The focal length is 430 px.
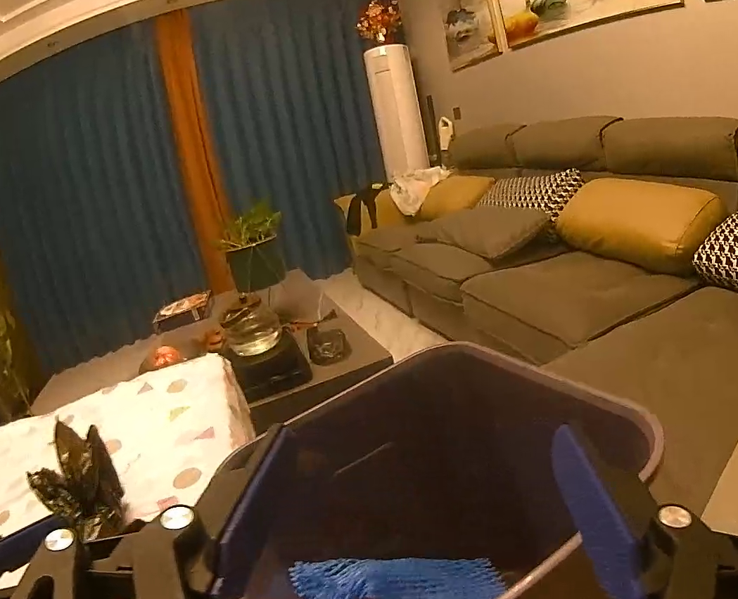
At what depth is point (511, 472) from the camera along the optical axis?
1.032 ft

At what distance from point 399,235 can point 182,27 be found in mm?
2429

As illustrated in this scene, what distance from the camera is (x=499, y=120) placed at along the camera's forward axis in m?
2.51

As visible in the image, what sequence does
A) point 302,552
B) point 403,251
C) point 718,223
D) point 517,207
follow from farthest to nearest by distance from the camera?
point 403,251, point 517,207, point 718,223, point 302,552

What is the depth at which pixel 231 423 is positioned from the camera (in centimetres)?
44.9

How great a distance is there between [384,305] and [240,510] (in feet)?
8.10

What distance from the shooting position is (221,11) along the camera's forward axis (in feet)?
8.92

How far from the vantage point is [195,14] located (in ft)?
8.72

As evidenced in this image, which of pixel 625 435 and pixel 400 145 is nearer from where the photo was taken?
pixel 625 435

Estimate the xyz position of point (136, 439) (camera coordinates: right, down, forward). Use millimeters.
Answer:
(-280, 158, 444)

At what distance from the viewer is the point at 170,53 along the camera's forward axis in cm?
268.1

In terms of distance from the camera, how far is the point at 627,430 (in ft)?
0.63

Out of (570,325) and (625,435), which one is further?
(570,325)

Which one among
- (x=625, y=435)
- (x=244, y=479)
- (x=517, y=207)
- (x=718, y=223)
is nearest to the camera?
(x=244, y=479)

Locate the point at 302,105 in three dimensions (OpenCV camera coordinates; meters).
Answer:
(-0.549, -1.503, 3.135)

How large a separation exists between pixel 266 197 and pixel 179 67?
1.28 metres

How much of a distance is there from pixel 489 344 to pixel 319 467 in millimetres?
1210

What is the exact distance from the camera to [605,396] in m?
0.21

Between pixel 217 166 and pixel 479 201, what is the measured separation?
1.97 metres

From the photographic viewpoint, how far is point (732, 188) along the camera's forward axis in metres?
1.07

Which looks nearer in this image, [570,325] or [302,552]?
[302,552]

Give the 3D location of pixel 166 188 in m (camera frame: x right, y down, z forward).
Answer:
(-1.522, -0.828, 2.929)

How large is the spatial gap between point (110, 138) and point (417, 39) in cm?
247.9
